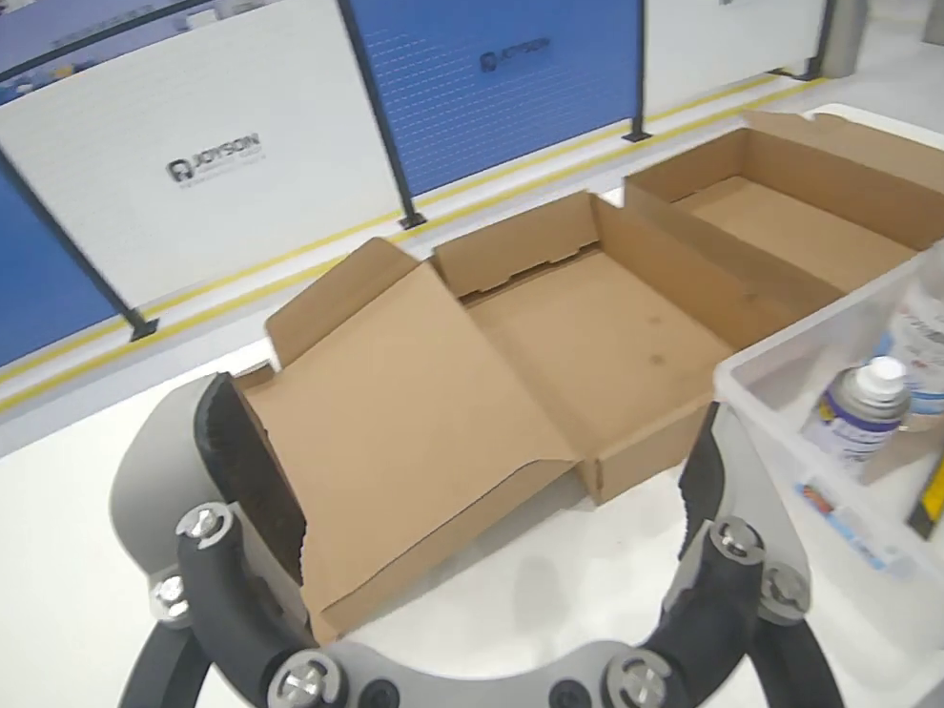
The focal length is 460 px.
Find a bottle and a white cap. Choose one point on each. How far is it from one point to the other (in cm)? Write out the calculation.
Bottle: pixel (862, 406), depth ≈ 26.2 cm
White cap: pixel (884, 375), depth ≈ 25.7 cm
Offset across the image ≈ 2.1 cm
Depth offset = 26.2 - 25.7 = 0.5 cm
Distance = √(offset across the image² + depth offset²) = √(2.1² + 0.5²) = 2.2 cm
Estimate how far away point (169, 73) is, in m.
1.737
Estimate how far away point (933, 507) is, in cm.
29.4
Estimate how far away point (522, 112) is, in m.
2.400
